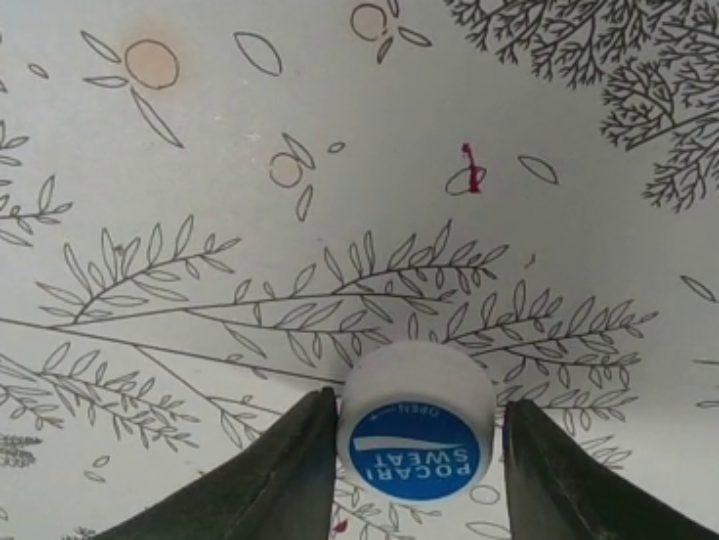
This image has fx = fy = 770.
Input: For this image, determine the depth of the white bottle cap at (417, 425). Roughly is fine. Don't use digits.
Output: Five inches
